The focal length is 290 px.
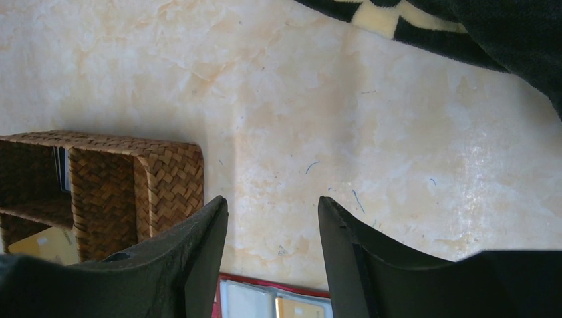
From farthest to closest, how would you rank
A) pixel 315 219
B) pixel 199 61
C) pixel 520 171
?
pixel 199 61 > pixel 315 219 > pixel 520 171

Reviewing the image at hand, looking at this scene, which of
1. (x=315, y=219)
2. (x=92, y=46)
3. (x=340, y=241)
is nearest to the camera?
(x=340, y=241)

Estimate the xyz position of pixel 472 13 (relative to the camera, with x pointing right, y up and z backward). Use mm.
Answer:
(110, 83, -163)

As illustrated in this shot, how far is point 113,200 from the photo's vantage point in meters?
0.35

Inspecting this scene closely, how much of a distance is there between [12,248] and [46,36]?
28.5 cm

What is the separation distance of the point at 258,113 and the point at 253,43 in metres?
0.07

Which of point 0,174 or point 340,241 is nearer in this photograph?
point 340,241

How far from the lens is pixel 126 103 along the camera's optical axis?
0.36 meters

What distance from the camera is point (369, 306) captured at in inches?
2.73

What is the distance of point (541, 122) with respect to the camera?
0.21m

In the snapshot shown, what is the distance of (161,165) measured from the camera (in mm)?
273

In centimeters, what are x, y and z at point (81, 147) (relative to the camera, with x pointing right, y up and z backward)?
(-19.9, 1.2, -28.5)

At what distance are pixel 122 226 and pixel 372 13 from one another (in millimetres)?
368

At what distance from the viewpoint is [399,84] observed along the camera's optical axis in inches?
9.57

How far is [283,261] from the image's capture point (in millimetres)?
310

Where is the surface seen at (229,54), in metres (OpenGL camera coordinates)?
(-0.053, 0.108, -0.297)

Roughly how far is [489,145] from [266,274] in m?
0.25

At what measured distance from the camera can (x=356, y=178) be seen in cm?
26.9

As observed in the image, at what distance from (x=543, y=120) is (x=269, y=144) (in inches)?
8.80

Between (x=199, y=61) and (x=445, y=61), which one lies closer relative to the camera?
(x=445, y=61)

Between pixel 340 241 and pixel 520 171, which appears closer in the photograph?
pixel 340 241

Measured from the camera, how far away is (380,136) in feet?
0.84

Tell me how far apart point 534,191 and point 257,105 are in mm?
246
